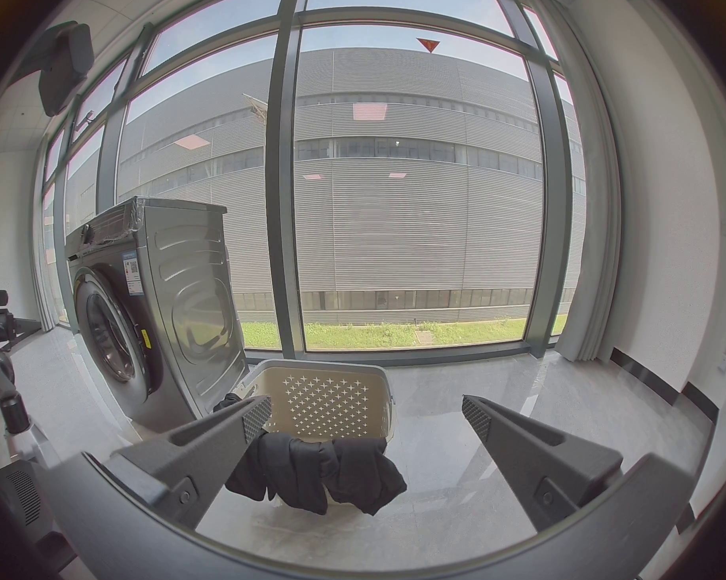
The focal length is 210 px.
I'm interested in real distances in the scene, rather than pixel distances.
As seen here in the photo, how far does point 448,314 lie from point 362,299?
49.6 centimetres

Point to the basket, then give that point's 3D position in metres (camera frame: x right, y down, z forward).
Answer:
(322, 398), at (-0.124, 0.331, 0.575)

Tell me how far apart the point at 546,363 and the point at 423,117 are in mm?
1547

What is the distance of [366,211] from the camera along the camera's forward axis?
94.7 centimetres

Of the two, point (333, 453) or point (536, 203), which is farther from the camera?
point (536, 203)

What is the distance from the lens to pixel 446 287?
1.062 meters

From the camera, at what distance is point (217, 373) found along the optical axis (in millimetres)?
604

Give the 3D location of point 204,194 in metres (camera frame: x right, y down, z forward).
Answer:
(-0.849, -0.523, 0.878)

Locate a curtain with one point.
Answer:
(587, 251)

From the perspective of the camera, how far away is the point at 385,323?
110.7cm

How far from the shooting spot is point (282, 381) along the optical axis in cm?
56.7

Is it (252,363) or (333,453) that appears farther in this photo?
(252,363)

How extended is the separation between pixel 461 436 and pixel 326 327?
0.822 metres

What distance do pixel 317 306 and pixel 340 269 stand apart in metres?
0.231

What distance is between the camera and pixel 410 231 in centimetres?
97.7

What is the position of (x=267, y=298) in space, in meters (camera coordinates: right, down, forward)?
(-0.508, 0.046, 1.041)

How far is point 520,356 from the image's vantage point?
1077mm

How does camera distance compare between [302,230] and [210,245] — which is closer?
[210,245]

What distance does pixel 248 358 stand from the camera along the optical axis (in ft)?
3.503
